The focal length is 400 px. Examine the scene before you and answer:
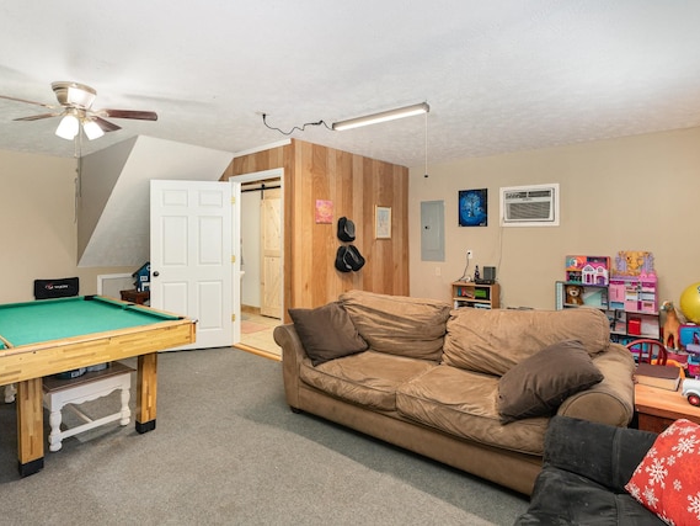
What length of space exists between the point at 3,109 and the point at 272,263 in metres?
4.00

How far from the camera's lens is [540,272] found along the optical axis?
5.10 m

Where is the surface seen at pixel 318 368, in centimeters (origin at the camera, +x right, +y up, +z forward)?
(-23, -76, 290)

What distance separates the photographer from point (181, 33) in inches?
88.4

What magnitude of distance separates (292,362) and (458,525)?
1577mm

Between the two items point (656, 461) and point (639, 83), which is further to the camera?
point (639, 83)

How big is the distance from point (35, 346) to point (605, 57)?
3.72m

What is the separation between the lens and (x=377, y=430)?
257cm

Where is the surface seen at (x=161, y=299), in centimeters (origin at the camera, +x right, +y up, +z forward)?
(-220, -43, 475)

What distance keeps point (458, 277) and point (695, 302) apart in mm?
2646

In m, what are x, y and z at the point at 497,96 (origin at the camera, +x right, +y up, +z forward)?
(1.18, 1.33, 3.23)

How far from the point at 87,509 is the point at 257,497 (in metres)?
0.84

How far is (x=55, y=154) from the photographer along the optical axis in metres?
5.18

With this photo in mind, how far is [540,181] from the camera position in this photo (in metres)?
5.04

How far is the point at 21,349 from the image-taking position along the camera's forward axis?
2.07 meters

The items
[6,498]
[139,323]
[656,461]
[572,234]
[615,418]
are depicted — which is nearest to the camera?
[656,461]

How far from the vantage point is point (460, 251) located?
5.77 m

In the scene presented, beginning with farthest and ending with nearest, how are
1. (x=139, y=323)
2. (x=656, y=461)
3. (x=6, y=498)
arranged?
(x=139, y=323) → (x=6, y=498) → (x=656, y=461)

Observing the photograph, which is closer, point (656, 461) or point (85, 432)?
point (656, 461)

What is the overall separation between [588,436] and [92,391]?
2853 millimetres

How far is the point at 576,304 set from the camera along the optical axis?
471cm

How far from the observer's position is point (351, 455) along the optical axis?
2535 millimetres

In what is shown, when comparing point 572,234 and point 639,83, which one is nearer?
point 639,83
